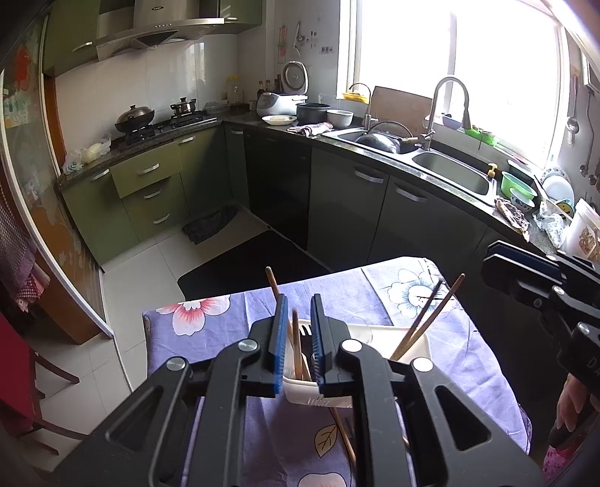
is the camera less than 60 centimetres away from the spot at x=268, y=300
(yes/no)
yes
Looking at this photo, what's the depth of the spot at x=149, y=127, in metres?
Approximately 1.296 metres.
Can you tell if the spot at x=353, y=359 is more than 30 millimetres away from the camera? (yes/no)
yes
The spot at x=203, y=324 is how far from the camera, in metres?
Roughly 0.369 metres from the viewpoint.
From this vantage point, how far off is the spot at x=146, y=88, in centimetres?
Depth: 124.7 centimetres.
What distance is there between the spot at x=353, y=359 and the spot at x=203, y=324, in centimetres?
Approximately 36.6 centimetres.
